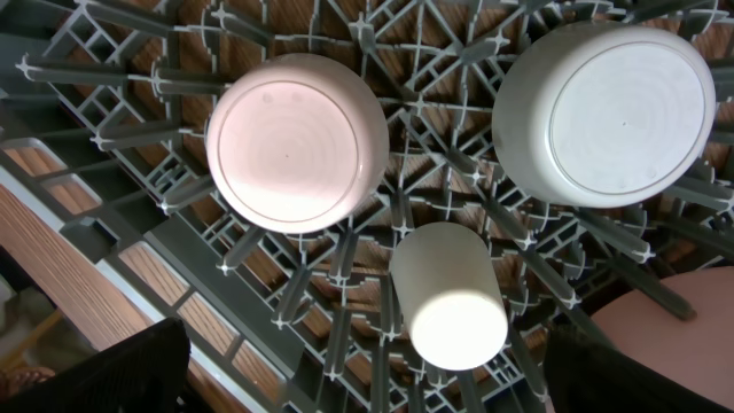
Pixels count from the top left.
Input: Can you estimate how wide the white cup at (447, 288) actually is?
1: 37 mm
2: 60 mm
Output: 2
Input: What's the biggest dimension of the white cup at (447, 288)?
1: 99 mm
2: 142 mm
Output: 1
Input: So how far away from us is the white cup at (447, 288) in this picture?
1: 128 mm
2: 210 mm
Output: 2
